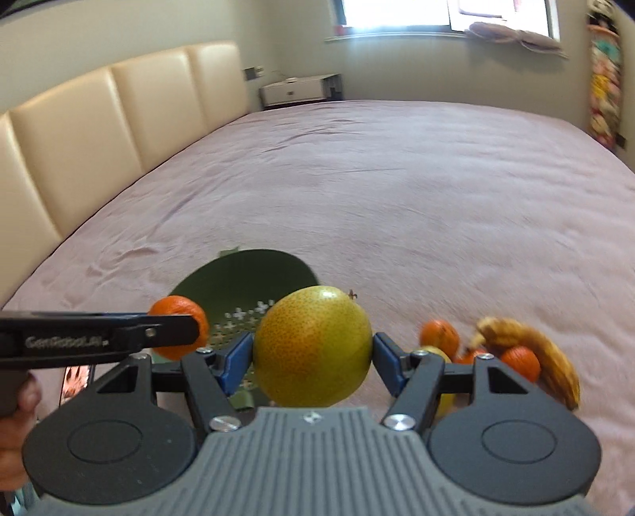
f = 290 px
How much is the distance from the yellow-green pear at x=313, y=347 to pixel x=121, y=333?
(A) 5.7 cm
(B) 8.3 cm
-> B
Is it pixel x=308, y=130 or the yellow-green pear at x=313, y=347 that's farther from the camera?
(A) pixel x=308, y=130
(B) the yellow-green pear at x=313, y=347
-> A
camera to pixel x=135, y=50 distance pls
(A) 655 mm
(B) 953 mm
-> B
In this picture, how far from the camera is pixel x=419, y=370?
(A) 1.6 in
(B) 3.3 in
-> B
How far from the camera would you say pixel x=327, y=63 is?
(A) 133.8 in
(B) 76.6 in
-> B
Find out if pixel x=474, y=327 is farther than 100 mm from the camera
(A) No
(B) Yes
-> B
